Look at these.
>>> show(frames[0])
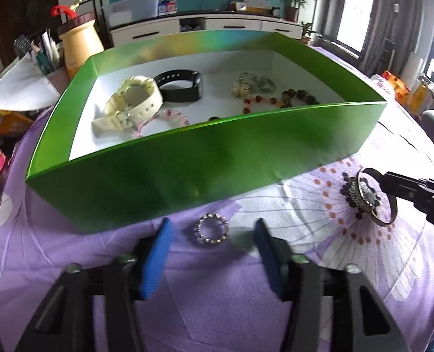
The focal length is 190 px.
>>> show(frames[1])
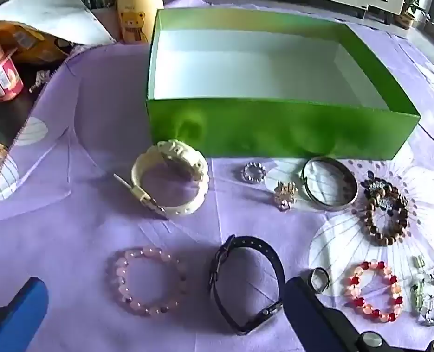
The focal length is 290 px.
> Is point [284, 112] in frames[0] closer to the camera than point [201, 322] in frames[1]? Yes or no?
yes
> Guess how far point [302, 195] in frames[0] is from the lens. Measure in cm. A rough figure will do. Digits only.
14
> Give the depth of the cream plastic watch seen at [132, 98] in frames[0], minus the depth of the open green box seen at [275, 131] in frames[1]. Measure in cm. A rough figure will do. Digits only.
-6
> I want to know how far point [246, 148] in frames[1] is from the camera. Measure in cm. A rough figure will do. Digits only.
27
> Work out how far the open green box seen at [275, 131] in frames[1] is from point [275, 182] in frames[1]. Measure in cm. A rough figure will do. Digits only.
5
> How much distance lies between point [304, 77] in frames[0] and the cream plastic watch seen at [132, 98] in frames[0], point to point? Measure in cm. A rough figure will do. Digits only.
22
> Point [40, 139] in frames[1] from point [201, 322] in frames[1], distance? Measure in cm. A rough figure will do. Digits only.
25
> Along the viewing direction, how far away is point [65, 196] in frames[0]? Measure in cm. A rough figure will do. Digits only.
8
